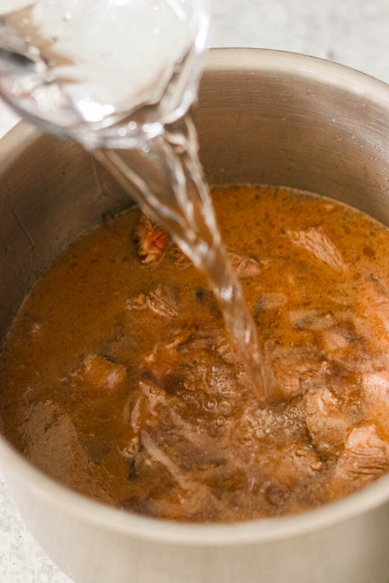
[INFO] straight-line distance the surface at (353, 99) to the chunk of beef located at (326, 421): 16 centimetres.
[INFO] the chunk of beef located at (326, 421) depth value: 57 centimetres.
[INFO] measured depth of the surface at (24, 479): 48 centimetres.
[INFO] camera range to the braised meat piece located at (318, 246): 65 centimetres.
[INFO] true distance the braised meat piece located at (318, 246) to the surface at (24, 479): 24 centimetres.
